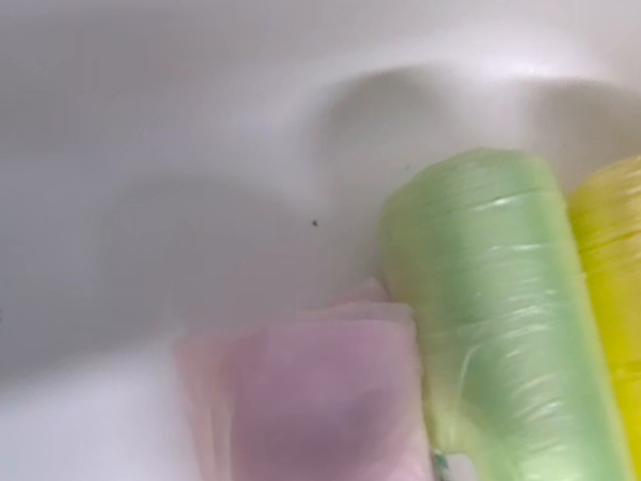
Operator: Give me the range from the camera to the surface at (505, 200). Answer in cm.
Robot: 15.1 cm.
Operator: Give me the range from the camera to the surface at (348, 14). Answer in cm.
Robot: 17.8 cm.
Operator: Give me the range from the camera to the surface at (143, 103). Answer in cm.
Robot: 18.7 cm.
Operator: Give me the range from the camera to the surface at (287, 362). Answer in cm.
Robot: 13.5 cm.
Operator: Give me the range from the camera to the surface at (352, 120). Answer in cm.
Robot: 19.7 cm.
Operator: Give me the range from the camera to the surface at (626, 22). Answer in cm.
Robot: 17.9 cm.
